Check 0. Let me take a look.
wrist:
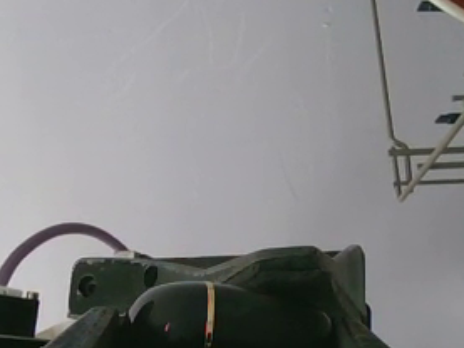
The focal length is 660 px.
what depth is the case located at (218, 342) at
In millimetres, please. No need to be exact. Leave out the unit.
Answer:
124
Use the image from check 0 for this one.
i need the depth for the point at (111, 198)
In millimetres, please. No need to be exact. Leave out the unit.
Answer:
697
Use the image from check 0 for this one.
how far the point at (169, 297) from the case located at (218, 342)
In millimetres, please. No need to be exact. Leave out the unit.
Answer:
14
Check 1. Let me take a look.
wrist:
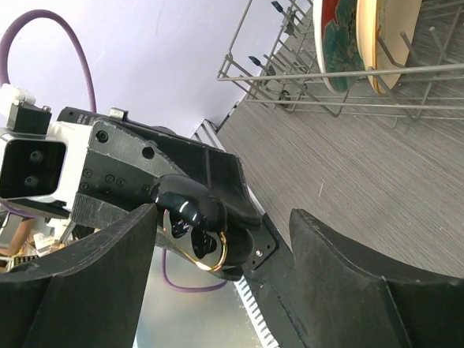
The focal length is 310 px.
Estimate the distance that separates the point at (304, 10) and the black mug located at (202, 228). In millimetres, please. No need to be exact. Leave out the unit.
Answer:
606
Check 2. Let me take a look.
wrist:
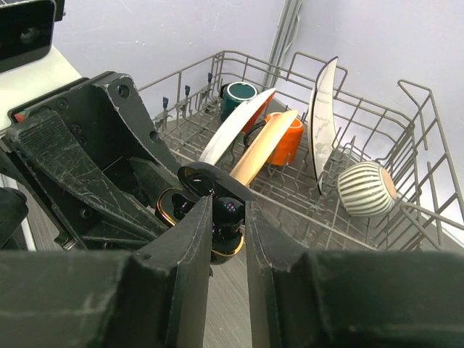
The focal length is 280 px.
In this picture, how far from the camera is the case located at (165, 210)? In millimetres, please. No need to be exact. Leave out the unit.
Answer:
159
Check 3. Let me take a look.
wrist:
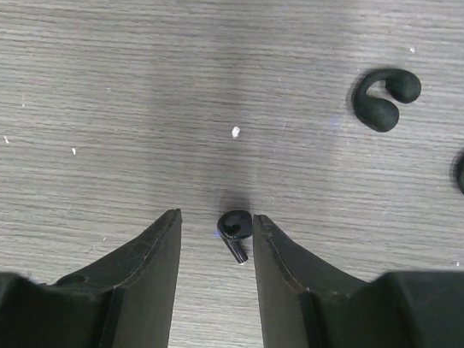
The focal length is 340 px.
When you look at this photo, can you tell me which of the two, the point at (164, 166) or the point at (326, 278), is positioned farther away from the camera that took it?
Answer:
point at (164, 166)
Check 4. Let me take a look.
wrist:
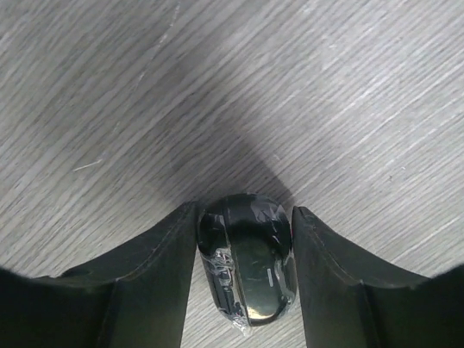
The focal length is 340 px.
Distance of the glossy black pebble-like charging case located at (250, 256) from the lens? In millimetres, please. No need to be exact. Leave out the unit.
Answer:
134
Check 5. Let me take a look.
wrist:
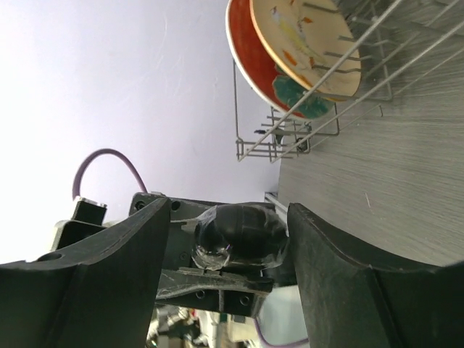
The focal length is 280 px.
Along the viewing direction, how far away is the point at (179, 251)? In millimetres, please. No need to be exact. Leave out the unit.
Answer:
200
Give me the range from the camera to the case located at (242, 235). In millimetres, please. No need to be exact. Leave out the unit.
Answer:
115
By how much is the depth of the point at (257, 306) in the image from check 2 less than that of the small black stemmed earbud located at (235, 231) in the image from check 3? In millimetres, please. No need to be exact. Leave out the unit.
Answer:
83
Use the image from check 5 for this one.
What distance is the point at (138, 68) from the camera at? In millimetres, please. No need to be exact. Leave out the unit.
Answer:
658
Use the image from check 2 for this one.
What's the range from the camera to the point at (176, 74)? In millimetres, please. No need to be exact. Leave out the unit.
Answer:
705
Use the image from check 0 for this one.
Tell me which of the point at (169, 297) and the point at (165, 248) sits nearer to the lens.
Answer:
point at (169, 297)
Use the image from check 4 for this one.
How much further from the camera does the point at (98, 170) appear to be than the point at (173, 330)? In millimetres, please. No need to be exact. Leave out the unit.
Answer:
36
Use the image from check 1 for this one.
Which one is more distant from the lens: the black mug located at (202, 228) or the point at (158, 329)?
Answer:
point at (158, 329)
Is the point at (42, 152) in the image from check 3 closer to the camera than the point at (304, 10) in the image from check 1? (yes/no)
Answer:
Yes
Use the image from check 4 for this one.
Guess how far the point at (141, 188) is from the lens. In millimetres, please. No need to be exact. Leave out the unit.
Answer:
147
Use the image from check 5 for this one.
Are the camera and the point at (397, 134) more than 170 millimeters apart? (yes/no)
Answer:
Yes
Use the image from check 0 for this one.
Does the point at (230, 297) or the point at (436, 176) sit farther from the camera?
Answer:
point at (436, 176)
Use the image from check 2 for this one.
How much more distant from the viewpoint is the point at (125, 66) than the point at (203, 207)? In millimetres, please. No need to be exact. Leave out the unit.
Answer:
492
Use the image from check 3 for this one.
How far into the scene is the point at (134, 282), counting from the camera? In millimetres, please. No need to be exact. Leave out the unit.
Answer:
73
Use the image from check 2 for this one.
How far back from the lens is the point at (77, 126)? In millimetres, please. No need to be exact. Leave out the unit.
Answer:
157
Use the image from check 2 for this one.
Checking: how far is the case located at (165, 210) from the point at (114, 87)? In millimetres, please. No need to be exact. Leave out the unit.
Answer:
76
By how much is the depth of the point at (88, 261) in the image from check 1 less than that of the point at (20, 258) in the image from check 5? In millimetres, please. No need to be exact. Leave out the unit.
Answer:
603
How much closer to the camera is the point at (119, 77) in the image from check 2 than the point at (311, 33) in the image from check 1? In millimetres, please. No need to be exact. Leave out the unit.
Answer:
424
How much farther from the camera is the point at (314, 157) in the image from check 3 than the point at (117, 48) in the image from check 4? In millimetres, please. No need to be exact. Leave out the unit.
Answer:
34
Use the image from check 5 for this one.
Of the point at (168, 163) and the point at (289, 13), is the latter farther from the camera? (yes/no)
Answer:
No
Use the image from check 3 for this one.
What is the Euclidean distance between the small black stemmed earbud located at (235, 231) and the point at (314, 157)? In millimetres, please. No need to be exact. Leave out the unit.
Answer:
52
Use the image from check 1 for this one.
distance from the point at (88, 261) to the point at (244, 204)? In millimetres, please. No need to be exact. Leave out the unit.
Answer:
101
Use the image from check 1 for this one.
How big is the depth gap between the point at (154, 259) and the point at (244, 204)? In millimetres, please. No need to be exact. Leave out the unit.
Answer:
597
